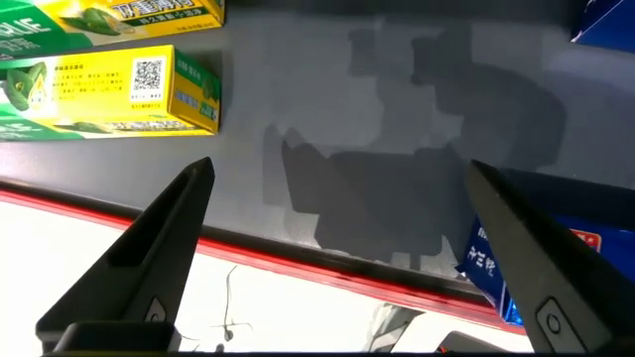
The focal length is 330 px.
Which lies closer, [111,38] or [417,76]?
[417,76]

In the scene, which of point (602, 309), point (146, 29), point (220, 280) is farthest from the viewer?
point (220, 280)

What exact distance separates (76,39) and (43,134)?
6.3 cm

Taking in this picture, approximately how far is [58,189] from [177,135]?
98 millimetres

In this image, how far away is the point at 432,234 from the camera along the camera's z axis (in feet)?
0.550

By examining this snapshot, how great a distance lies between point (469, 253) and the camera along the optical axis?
0.157 metres

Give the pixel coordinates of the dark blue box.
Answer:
(493, 269)

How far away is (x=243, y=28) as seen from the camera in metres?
0.192

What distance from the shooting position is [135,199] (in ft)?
0.669

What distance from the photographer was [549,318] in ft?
0.264

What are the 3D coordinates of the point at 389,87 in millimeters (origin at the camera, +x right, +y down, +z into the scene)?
(38, -51, 174)

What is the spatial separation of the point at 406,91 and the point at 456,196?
0.061m

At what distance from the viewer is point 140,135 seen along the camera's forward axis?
0.653 ft

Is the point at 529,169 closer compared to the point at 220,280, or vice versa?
the point at 529,169

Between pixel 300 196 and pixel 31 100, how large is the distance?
148 mm

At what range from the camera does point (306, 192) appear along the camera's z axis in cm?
18.2

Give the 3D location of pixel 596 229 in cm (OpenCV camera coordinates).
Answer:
(9.2, 1.5, 10.7)

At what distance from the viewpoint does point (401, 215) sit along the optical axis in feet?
0.562
